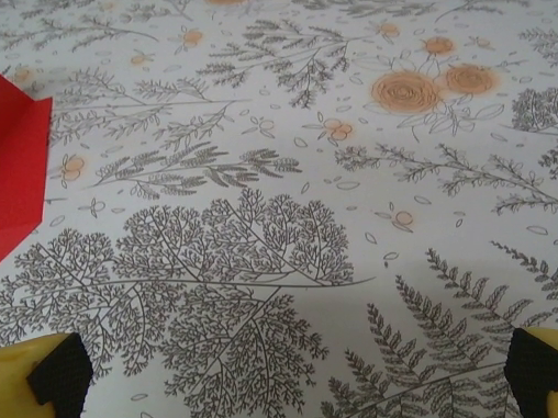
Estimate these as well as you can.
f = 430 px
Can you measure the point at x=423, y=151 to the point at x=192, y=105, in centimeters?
13.7
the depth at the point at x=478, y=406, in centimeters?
14.9
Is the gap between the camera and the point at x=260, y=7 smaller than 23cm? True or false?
False.
